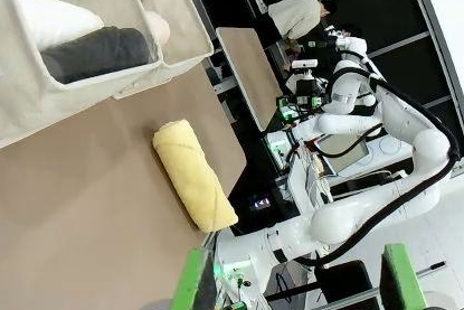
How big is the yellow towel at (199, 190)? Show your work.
Real span ≈ 21.4 cm
Edges: (166, 124), (219, 229)
Apparent span = √((219 − 166)² + (229 − 124)²) = 118 px
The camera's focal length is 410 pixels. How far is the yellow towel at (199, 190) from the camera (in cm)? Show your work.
Distance from the camera = focal length × real span ÷ apparent span = 410 × 21.4 ÷ 118 = 74.4 cm
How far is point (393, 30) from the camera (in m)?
4.089
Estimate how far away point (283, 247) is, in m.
1.064
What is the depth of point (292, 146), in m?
2.217
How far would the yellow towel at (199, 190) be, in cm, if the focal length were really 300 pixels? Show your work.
Distance from the camera = focal length × real span ÷ apparent span = 300 × 21.4 ÷ 118 = 54.4 cm
